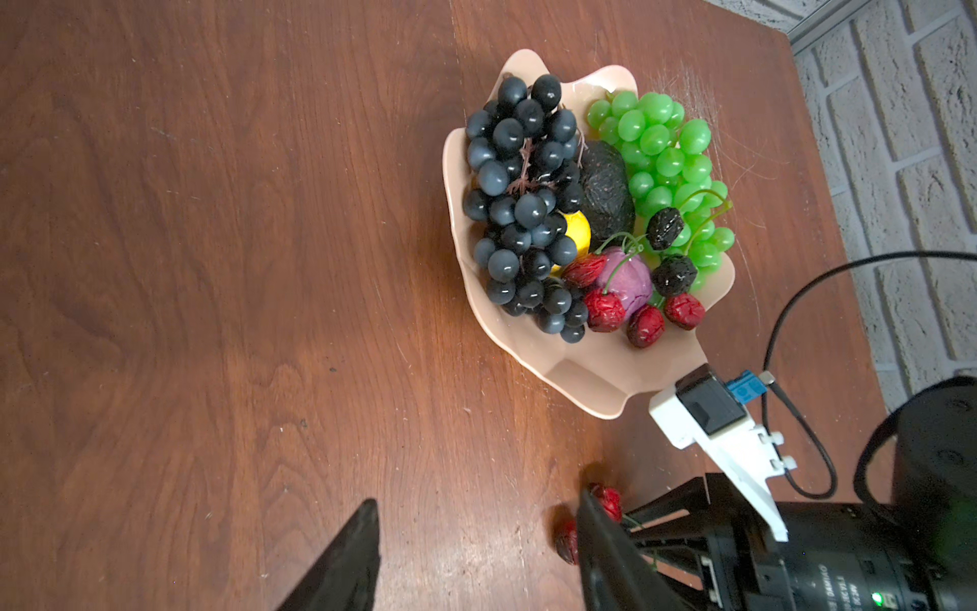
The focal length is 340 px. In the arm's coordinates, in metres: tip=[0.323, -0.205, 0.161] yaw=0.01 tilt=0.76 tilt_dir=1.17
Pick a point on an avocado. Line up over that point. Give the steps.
Avocado: pixel (608, 204)
Going straight down, the gripper lands at: (396, 447)
Gap right in the image ≈ 0.142 m
Gap up in the image ≈ 0.164 m
Image right, in the arm's axes = (cos(yaw), sin(yaw)) = (cos(0.01), sin(0.01)) = (1.000, 0.010)
Image up, in the arm's axes = (-sin(yaw), cos(yaw)) = (-0.010, 1.000)
Move = gap right · image right + gap up · image up = 0.142 · (1.000, 0.010) + 0.164 · (-0.010, 1.000) = (0.140, 0.165) m
Goal = tip + move = (0.323, -0.205) + (0.140, 0.165) = (0.463, -0.040) m
Distance to move = √(0.140² + 0.165²) = 0.216 m
Already lined up (within 0.02 m)? 0.216 ≥ 0.02, so no
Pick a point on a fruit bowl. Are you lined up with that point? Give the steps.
Fruit bowl: pixel (598, 370)
Going straight down, the gripper lands at: (396, 447)
Gap right in the image ≈ 0.136 m
Gap up in the image ≈ 0.048 m
Image right, in the arm's axes = (cos(yaw), sin(yaw)) = (cos(0.01), sin(0.01)) = (1.000, 0.010)
Image up, in the arm's axes = (-sin(yaw), cos(yaw)) = (-0.010, 1.000)
Move = gap right · image right + gap up · image up = 0.136 · (1.000, 0.010) + 0.048 · (-0.010, 1.000) = (0.136, 0.049) m
Goal = tip + move = (0.323, -0.205) + (0.136, 0.049) = (0.459, -0.156) m
Distance to move = √(0.136² + 0.049²) = 0.145 m
Lined up (within 0.02 m)? 0.145 ≥ 0.02, so no
